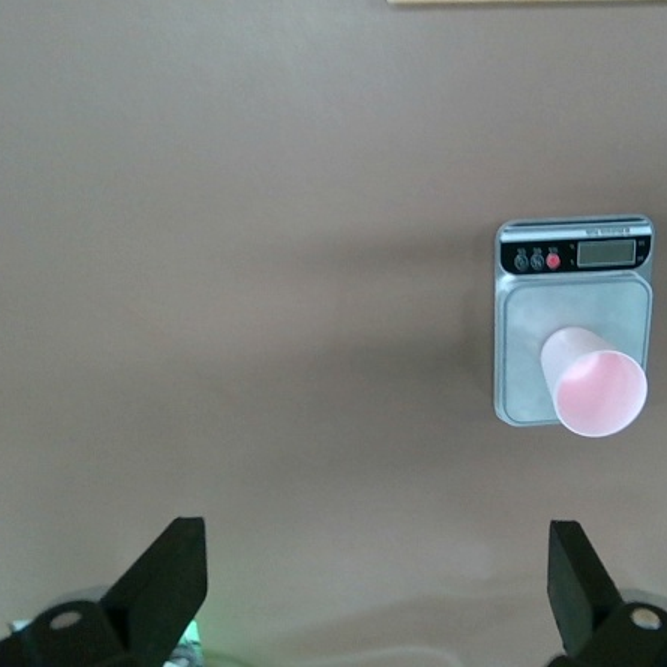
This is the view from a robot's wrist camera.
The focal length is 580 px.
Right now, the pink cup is 33.2 cm from the gripper tips.
